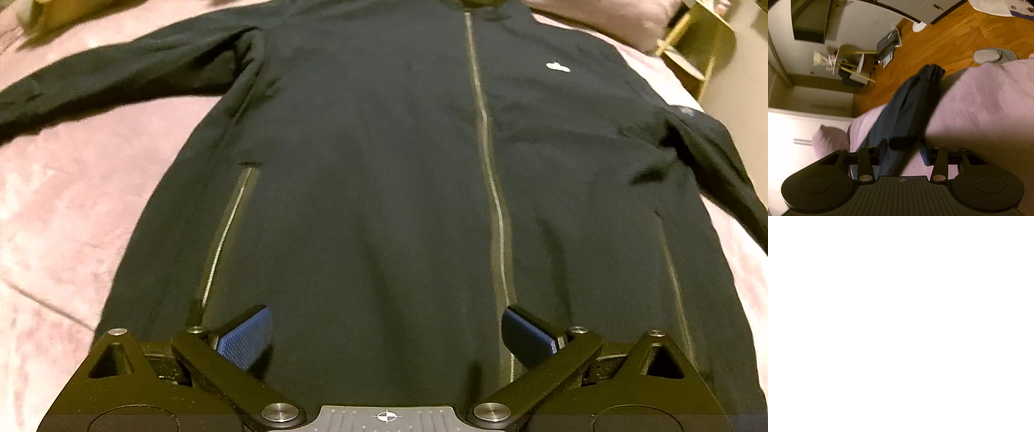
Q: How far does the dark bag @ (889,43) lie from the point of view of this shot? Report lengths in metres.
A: 1.36m.
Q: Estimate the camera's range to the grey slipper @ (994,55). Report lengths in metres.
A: Its depth is about 0.51m.
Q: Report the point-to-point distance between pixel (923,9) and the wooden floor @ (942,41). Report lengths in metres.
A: Looks like 0.31m.
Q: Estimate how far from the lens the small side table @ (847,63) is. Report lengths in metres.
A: The camera is 1.86m from the small side table @ (847,63).
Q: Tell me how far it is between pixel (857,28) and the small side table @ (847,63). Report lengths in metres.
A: Close to 0.71m.
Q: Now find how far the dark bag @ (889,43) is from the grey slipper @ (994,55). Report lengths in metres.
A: Looks like 1.22m.
